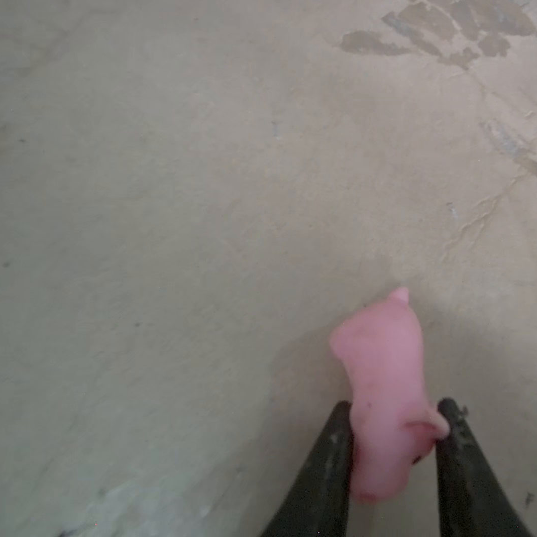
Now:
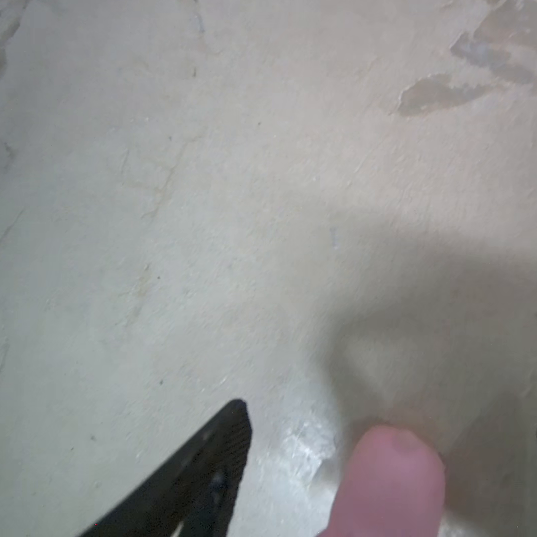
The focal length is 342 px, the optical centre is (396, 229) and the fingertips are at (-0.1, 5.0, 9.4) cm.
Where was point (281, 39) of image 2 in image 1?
out of view
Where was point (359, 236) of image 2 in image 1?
[302, 132]
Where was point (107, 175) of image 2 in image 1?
out of view
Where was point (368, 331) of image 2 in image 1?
[309, 211]
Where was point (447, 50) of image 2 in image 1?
[379, 18]
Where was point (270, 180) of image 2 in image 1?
[206, 70]
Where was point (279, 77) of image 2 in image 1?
out of view
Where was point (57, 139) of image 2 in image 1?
out of view
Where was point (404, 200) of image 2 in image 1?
[344, 110]
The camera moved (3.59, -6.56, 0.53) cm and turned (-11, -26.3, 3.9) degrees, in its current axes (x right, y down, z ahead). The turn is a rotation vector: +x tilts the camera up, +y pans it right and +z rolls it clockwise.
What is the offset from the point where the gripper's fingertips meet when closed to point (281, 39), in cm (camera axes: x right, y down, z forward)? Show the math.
Match in image 1: out of view, so can't triangulate
Depth ≈ 14.8 cm
Right of the camera ≈ -5.0 cm
Down from the camera ≈ -7.7 cm
From the fingertips = (right, down, depth) − fingertips = (-5.0, -7.7, 14.8) − (-0.1, 5.0, 9.4) = (-4.9, -12.7, 5.4) cm
If I closed now, would that point be between the fingertips? no
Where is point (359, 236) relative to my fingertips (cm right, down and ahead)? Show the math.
Match in image 1: (302, 132)
Lens distortion: small
Corrected for the turn = (302, 132) rotated by (11, 26.3, -3.9) degrees = (452, 60)
Disparity in y = 60 − 236 = -176 px
Pixels from centre = 60 − 229 = -169 px
Depth = (focal length × move down − pixels from centre × move ahead) ÷ disparity = (342 × (-6.56) − (-169) × 0.53) ÷ (-176) = (-2243.52 − (-89.57)) ÷ (-176) = -2153.95 ÷ (-176) = 12.2 cm
Right of the camera = (x − centre x) × depth ÷ focal length = (359 − 396) × 12.2 ÷ 342 = -1.3 cm
Down from the camera = (y − centre y) × depth ÷ focal length = (236 − 229) × 12.2 ÷ 342 = 0.2 cm
From the fingertips = (right, down, depth) − fingertips = (-1.3, 0.2, 12.2) − (-0.1, 5.0, 9.4) = (-1.2, -4.8, 2.8) cm
If I closed now, would that point be between the fingertips? no
